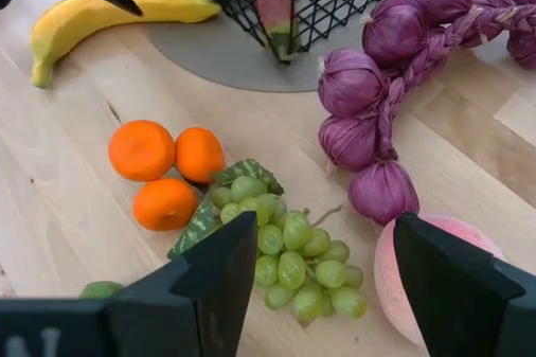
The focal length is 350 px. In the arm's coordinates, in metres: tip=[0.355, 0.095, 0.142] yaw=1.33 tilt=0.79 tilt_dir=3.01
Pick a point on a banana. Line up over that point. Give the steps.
Banana: at (173, 2)
Where the gripper would land: (336, 271)
Gap right in the picture: about -0.151 m
Gap up in the picture: about 0.258 m
Picture right, in the arm's axes = (cos(yaw), sin(yaw)) = (cos(1.33), sin(1.33)) = (0.238, 0.971)
Picture up, in the arm's axes = (-sin(yaw), cos(yaw)) = (-0.971, 0.238)
Move = gap right * picture right + gap up * picture up = -0.151 * (0.238, 0.971) + 0.258 * (-0.971, 0.238) = (-0.286, -0.085) m
Target = tip + move = (0.355, 0.095) + (-0.286, -0.085) = (0.069, 0.010) m
Length of the move = sqrt((-0.286)^2 + (-0.085)^2) = 0.298 m
Lined up before the move (within 0.02 m)? 0.298 >= 0.02, so no
